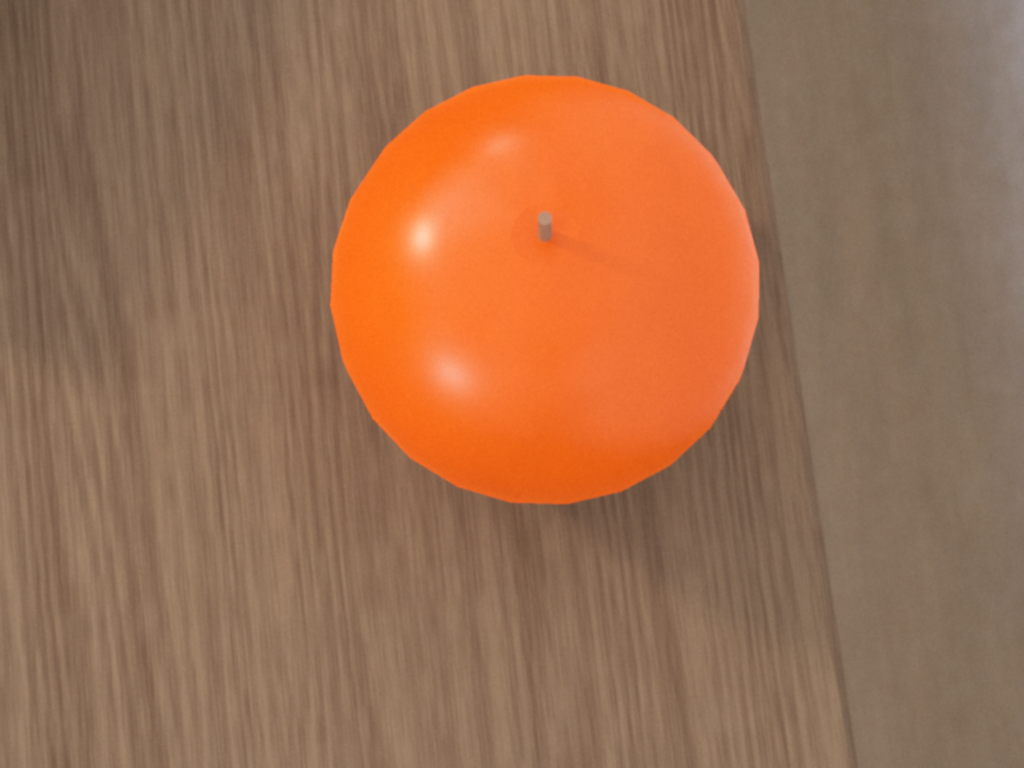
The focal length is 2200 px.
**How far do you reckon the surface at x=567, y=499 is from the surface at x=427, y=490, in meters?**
Roughly 0.049 meters.

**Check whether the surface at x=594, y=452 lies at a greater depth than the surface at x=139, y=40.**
no

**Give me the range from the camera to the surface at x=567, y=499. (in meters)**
Somewhere near 0.420 meters.

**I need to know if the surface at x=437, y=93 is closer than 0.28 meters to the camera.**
no

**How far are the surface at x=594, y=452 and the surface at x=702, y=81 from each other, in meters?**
The distance is about 0.112 meters.

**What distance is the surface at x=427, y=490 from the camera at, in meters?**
Around 0.460 meters.

